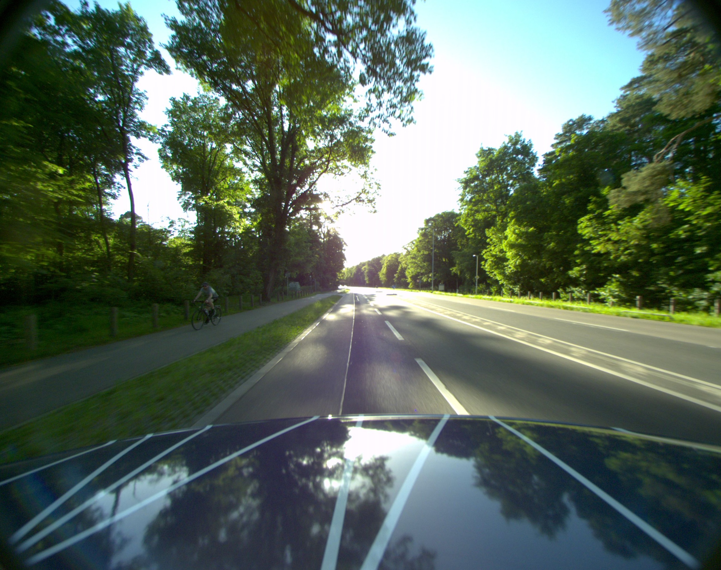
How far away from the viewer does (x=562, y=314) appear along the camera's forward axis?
1269cm

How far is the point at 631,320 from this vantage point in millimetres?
10600

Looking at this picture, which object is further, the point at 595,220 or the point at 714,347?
the point at 595,220

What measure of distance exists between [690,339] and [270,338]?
1190 centimetres

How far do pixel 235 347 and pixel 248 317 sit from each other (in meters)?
7.01

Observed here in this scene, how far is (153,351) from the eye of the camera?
21.3ft

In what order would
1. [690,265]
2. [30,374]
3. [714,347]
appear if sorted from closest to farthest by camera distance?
[30,374], [714,347], [690,265]

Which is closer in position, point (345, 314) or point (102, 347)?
point (102, 347)

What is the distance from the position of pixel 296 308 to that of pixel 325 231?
5666 centimetres

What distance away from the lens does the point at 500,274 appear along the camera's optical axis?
28.8m

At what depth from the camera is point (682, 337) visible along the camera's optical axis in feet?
23.7

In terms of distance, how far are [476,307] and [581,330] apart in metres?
8.64

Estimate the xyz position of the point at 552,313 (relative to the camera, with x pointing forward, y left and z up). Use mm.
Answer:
(13194, -9933, -1336)

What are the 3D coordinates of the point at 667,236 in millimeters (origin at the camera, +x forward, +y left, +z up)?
(13481, -16290, 2716)

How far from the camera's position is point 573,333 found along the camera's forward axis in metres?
8.14

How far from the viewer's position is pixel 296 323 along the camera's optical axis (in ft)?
36.0

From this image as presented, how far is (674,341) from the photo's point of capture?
22.0 ft

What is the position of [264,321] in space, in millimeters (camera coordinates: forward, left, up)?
(11832, 4535, -1579)

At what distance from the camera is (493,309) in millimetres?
15397

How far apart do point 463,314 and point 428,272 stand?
5918 centimetres

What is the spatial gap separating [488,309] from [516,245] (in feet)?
37.1

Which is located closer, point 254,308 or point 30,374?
point 30,374

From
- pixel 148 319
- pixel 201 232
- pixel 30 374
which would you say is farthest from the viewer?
pixel 201 232
